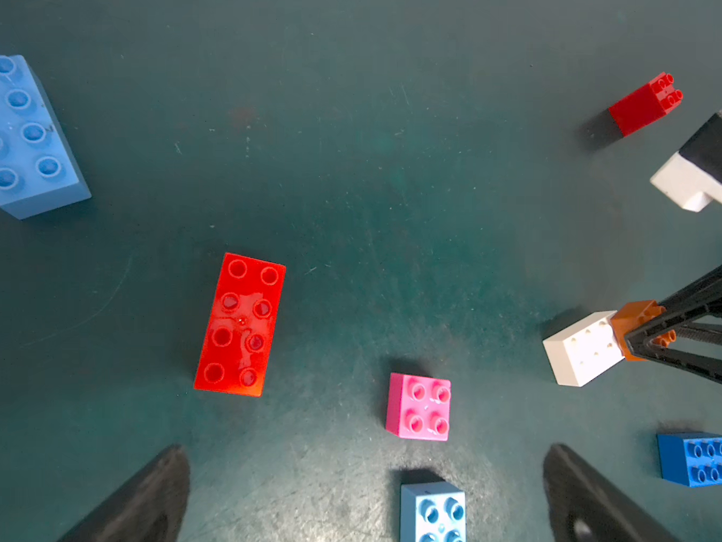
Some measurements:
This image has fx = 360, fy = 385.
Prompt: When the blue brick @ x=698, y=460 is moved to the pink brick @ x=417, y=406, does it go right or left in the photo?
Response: left

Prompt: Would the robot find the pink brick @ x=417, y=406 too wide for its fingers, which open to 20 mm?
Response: yes

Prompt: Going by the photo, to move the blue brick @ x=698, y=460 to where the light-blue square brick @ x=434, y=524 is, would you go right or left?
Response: left

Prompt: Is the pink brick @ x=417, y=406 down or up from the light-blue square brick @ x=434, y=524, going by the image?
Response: up

